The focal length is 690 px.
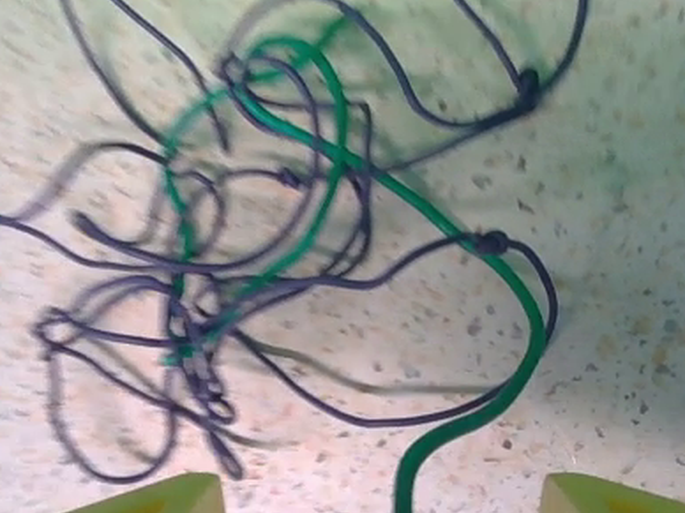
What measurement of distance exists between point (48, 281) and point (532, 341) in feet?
0.457

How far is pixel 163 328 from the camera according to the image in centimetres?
19.0

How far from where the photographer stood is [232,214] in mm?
185

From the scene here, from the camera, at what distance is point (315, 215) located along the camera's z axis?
0.174m

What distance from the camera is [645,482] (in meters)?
0.145

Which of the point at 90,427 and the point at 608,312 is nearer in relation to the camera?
the point at 608,312

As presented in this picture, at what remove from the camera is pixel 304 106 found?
0.179 meters

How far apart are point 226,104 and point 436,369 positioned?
3.54 inches

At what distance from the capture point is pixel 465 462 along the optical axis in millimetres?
159

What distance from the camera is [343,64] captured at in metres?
0.176

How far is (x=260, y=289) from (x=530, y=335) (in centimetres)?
6.9

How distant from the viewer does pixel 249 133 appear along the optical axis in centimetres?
18.5

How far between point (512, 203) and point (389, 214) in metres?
0.030

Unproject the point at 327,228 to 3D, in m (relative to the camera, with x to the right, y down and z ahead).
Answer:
(-0.004, -0.007, 0.175)

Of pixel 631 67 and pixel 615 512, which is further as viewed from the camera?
pixel 631 67

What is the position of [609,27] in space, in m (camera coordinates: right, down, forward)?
(0.061, -0.052, 0.153)

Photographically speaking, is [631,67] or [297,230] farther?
[297,230]

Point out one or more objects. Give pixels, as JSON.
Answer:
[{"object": "green cable", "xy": [523, 295]}]
